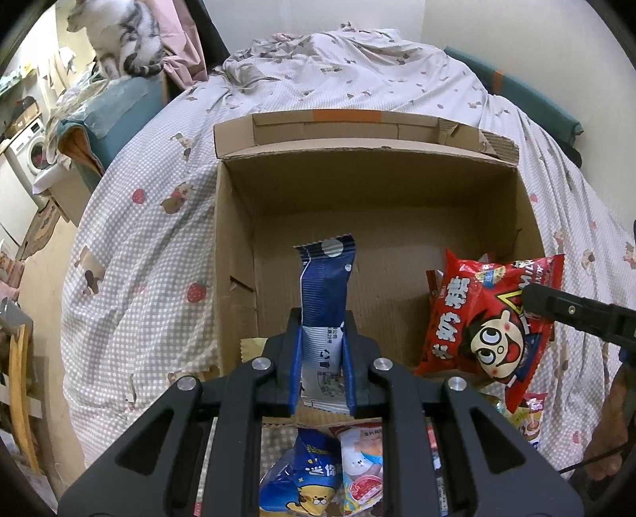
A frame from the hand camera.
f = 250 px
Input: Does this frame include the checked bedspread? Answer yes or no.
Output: Yes.
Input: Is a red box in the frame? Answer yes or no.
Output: No.
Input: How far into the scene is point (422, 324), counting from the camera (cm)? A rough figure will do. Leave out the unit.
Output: 23
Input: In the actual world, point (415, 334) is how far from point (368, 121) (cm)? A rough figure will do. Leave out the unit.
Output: 29
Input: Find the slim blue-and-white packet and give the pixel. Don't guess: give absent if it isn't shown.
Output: (326, 286)
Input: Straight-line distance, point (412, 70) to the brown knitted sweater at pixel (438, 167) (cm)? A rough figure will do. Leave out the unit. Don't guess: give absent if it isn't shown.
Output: absent
